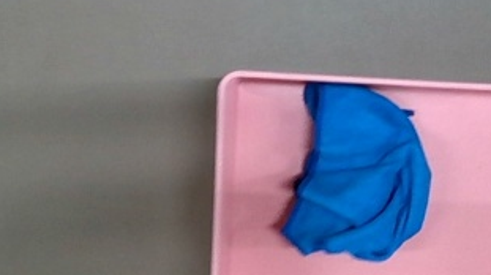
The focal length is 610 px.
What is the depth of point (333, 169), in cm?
51.2
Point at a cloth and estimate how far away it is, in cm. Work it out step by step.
Pixel: (360, 171)
Opposite edges: (305, 164), (428, 185)
Apparent size = sqrt((428 - 305)**2 + (185 - 164)**2) = 125 px
True size ~ 10.5 cm
Distance = focal length * true size / apparent size = 610 * 10.5 / 125 = 51.2 cm
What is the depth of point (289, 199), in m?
0.546
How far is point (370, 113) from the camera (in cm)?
51.5
